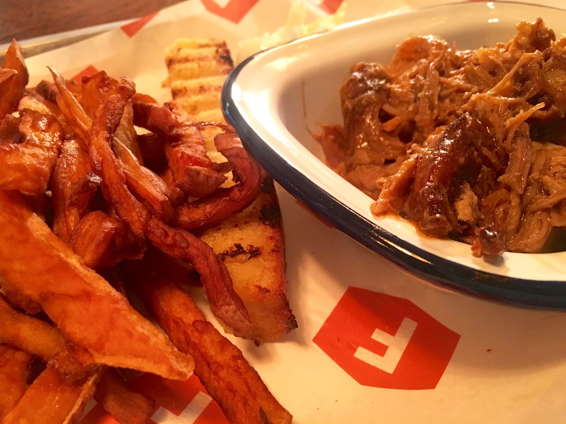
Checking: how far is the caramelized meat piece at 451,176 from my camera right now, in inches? From the viewpoint of this photo, the caramelized meat piece at 451,176 is 7.0 inches away.
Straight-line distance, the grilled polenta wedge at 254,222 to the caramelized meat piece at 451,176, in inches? The 3D distance between the grilled polenta wedge at 254,222 and the caramelized meat piece at 451,176 comes to 2.7 inches.
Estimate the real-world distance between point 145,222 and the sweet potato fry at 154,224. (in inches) The straight-line distance between point 145,222 and the sweet potato fry at 154,224 is 0.1 inches.
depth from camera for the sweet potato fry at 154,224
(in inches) As far as I can tell, the sweet potato fry at 154,224 is 7.1 inches from the camera.
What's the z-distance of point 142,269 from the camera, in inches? The picture puts point 142,269 at a depth of 7.8 inches.
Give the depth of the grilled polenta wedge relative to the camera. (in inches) The distance from the camera to the grilled polenta wedge is 8.1 inches.
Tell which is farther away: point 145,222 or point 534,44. Of the pair point 145,222 and point 534,44, the one farther out is point 534,44.
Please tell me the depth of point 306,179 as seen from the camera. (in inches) Point 306,179 has a depth from the camera of 7.3 inches.
